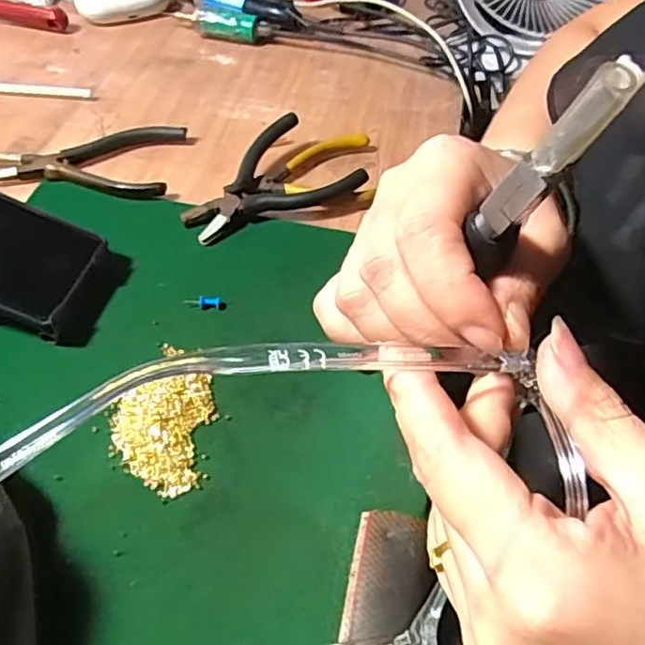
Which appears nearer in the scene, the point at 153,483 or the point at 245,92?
the point at 153,483

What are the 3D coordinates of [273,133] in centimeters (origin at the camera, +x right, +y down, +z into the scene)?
(-3.8, -14.5, 45.8)

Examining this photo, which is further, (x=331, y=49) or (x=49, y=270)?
(x=331, y=49)

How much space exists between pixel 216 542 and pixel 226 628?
39 mm

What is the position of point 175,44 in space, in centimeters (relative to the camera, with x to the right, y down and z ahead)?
(-14.7, -27.8, 59.2)

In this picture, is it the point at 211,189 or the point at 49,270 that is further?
the point at 211,189

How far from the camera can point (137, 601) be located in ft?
0.902

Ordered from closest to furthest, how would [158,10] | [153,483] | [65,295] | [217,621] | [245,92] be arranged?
[217,621]
[153,483]
[65,295]
[245,92]
[158,10]

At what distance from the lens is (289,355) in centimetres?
15.9

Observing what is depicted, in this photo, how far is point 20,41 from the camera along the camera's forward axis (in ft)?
1.909

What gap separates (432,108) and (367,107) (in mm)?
60

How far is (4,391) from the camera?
1.112ft

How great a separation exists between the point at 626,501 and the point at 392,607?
15.8 centimetres

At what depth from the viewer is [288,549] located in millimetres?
294

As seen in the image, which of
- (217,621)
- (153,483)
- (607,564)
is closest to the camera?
(607,564)

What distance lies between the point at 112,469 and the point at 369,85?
1.355ft

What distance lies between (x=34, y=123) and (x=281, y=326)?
297 millimetres

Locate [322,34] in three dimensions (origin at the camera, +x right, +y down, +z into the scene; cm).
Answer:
(0.0, -28.9, 59.3)

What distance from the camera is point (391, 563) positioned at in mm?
284

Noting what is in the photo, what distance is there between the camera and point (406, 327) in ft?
0.580

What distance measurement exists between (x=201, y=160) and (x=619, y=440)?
40.0 centimetres

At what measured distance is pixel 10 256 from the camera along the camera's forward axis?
1.166 ft

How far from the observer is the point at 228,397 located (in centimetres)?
34.0
